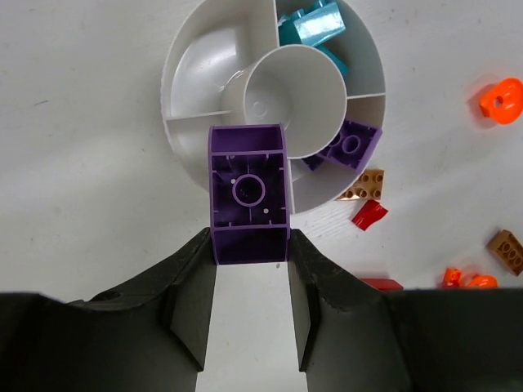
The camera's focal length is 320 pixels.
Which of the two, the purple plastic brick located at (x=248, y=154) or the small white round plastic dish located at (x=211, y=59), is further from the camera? the small white round plastic dish
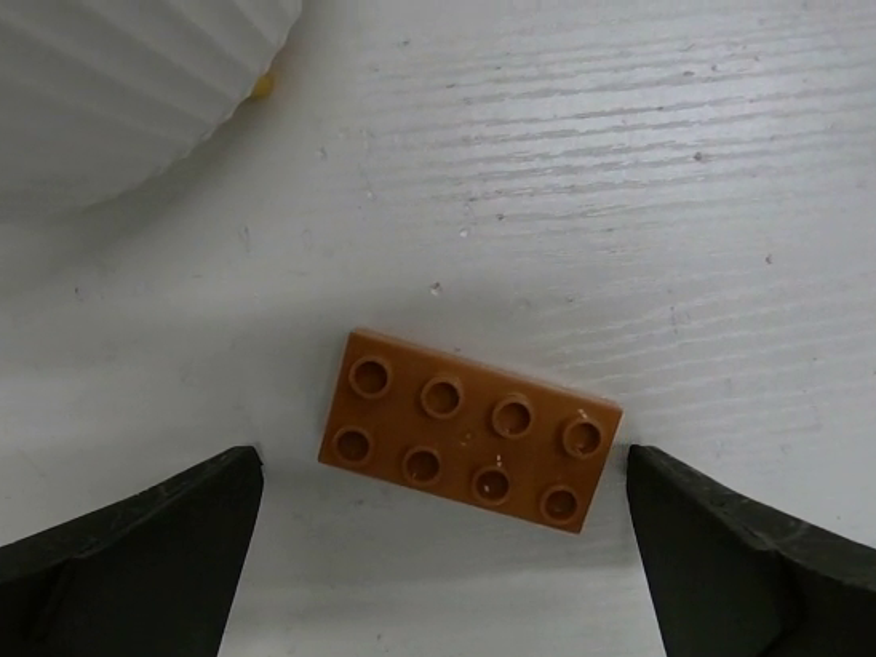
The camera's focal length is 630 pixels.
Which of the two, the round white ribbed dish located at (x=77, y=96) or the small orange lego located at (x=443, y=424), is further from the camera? the small orange lego
